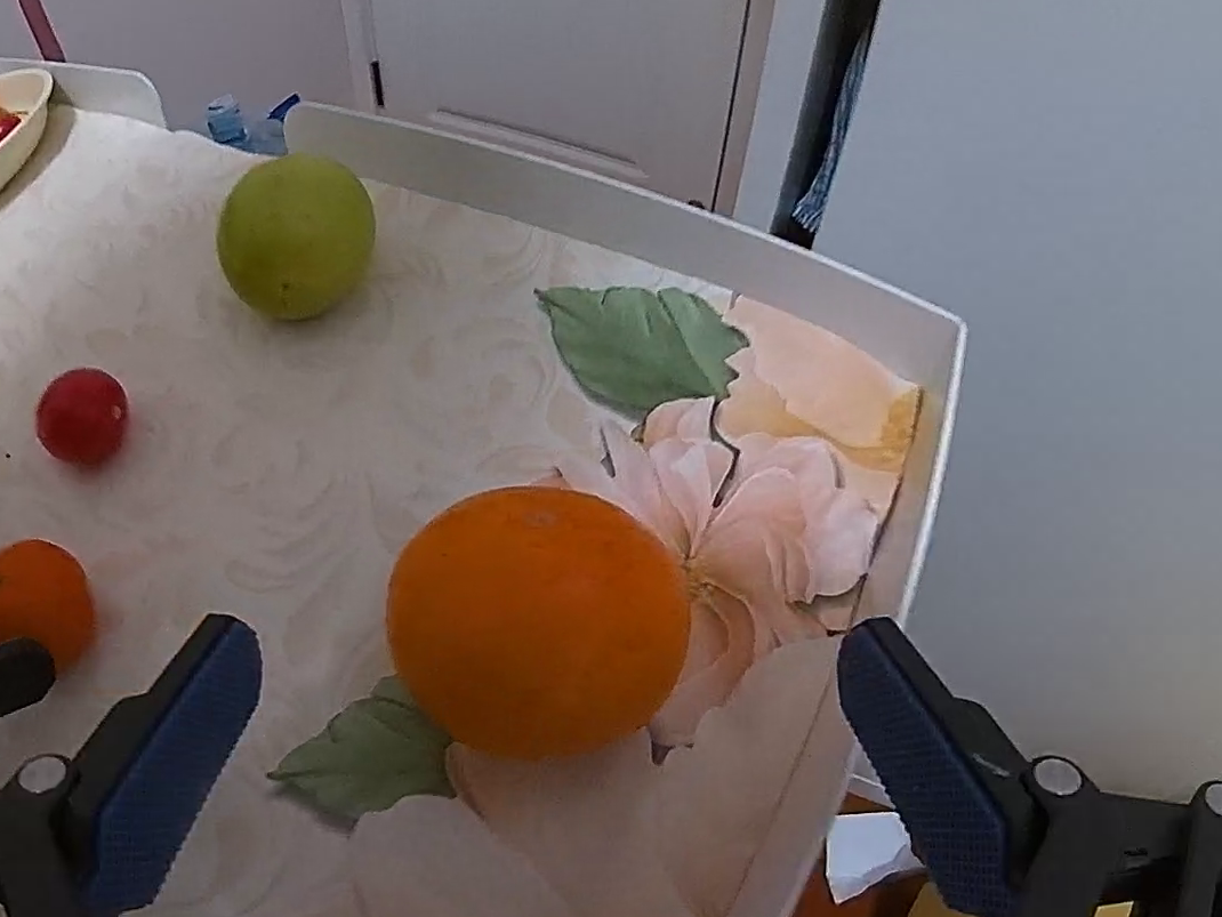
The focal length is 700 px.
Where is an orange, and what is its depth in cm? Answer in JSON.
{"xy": [532, 614], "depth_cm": 11.7}
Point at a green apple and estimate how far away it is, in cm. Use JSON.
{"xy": [298, 227], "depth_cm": 19.4}
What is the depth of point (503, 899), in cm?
12.3
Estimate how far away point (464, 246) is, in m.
0.242
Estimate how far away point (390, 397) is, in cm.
20.6
